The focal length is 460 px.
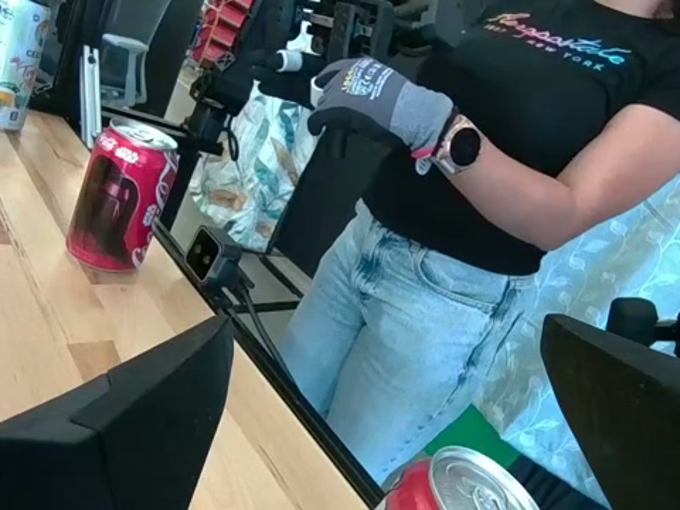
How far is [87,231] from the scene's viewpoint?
1.285 ft

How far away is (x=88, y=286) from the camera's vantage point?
0.378m

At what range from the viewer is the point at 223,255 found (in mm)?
445

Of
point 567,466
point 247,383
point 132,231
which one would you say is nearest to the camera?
point 247,383

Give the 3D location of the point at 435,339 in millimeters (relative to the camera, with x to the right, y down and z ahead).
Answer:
(132, 116, 628)

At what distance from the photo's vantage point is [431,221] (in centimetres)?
61.0

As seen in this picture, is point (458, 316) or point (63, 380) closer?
point (63, 380)

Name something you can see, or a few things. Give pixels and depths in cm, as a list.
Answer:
- person [533,156]: 52.9 cm

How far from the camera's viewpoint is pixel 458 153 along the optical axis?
1.444 ft

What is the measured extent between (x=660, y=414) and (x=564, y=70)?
21.64 inches

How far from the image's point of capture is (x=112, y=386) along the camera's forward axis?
0.071m

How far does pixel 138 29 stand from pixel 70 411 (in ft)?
9.412

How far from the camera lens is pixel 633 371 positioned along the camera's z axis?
0.076 m

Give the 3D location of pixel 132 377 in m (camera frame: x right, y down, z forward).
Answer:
(-0.033, 0.020, 0.073)

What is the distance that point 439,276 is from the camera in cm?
61.7

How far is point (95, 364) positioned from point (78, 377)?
0.017 m

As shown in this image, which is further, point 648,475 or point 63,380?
point 63,380

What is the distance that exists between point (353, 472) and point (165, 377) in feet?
0.957
